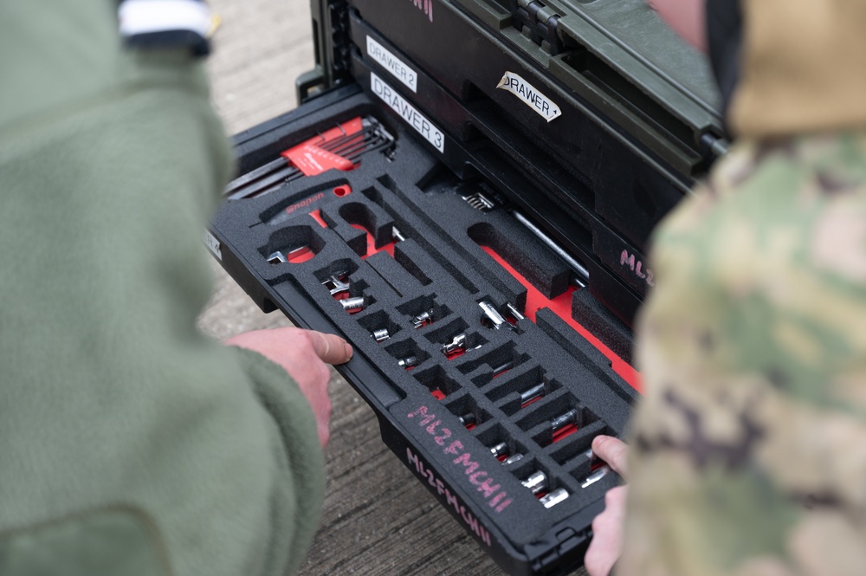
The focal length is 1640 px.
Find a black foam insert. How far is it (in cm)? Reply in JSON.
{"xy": [453, 309], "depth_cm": 141.6}
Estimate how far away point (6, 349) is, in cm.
93.7
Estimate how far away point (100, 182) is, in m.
0.925
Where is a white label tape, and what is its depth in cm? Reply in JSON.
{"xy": [408, 112], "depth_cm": 156.2}
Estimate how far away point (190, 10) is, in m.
0.945
